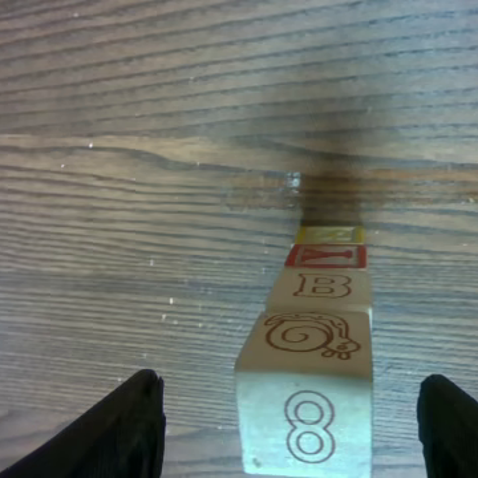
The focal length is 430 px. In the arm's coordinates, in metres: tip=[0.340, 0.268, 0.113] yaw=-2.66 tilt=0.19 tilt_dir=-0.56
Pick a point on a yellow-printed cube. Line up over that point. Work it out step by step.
Yellow-printed cube: pixel (315, 234)
Where the gripper would land: (300, 395)
Gap right in the image ≈ -0.004 m
Gap up in the image ≈ 0.009 m
Image right, in the arm's axes = (cos(yaw), sin(yaw)) = (cos(-2.66), sin(-2.66)) = (-0.886, -0.463)
Image up, in the arm's axes = (-sin(yaw), cos(yaw)) = (0.463, -0.886)
Move = gap right × image right + gap up × image up = -0.004 × (-0.886, -0.463) + 0.009 × (0.463, -0.886) = (0.008, -0.006) m
Target = tip + move = (0.340, 0.268) + (0.008, -0.006) = (0.348, 0.262) m
Length of the move = √(0.008² + (-0.006)²) = 0.010 m
Already lined up (within 0.02 m)? 0.010 < 0.02, so yes
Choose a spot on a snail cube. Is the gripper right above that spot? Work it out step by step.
Snail cube: pixel (303, 367)
Where the gripper would land: (300, 395)
Gap right in the image ≈ 0.001 m
Gap up in the image ≈ 0.008 m
Image right, in the arm's axes = (cos(yaw), sin(yaw)) = (cos(-2.66), sin(-2.66)) = (-0.886, -0.463)
Image up, in the arm's axes = (-sin(yaw), cos(yaw)) = (0.463, -0.886)
Move = gap right × image right + gap up × image up = 0.001 × (-0.886, -0.463) + 0.008 × (0.463, -0.886) = (0.003, -0.008) m
Target = tip + move = (0.340, 0.268) + (0.003, -0.008) = (0.343, 0.260) m
Length of the move = √(0.003² + (-0.008)²) = 0.009 m
Lined up (within 0.02 m)? 0.009 < 0.02, so yes
